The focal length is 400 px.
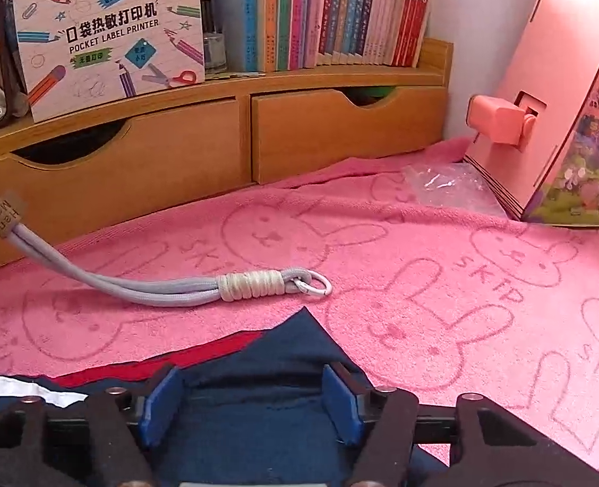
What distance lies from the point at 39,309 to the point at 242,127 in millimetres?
181

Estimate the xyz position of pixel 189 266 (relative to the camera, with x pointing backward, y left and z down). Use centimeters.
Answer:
(-21.8, 6.2, 1.3)

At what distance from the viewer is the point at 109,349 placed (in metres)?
0.168

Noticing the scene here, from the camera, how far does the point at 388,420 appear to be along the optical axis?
0.275ft

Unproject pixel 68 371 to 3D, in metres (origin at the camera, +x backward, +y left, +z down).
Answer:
(-0.153, 0.106, 0.058)

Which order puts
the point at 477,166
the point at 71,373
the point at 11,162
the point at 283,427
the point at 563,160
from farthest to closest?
the point at 477,166
the point at 563,160
the point at 11,162
the point at 71,373
the point at 283,427

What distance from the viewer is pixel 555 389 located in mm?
163

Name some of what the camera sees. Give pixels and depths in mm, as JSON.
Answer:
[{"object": "pink towel", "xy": [441, 282], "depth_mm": 227}]

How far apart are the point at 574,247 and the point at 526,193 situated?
0.063 metres

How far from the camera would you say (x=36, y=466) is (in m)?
0.052

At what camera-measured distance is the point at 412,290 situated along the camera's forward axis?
0.719 ft

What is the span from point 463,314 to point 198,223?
0.558ft

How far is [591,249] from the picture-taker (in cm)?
28.1

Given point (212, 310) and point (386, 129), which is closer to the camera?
point (212, 310)

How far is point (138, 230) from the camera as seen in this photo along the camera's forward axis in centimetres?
23.7

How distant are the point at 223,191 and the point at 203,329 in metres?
0.127

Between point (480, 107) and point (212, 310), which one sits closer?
point (212, 310)

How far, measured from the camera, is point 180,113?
0.240 metres
